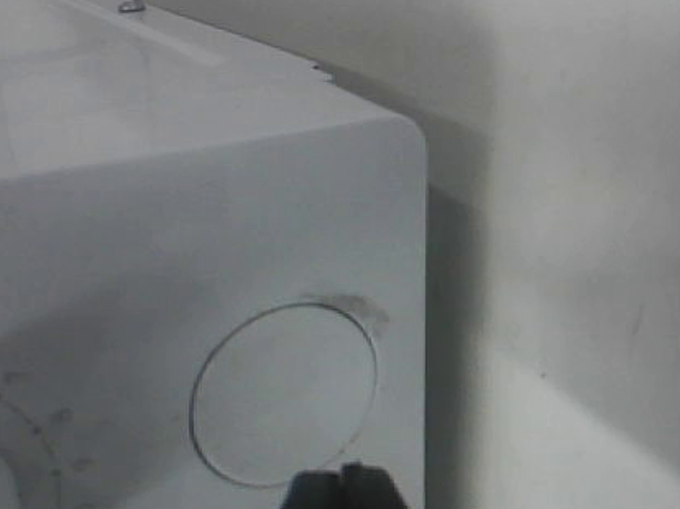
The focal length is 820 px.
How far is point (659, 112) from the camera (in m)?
0.11
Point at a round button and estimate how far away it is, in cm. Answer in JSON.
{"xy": [284, 389], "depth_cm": 13.7}
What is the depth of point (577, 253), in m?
0.13
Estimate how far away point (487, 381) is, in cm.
16.7
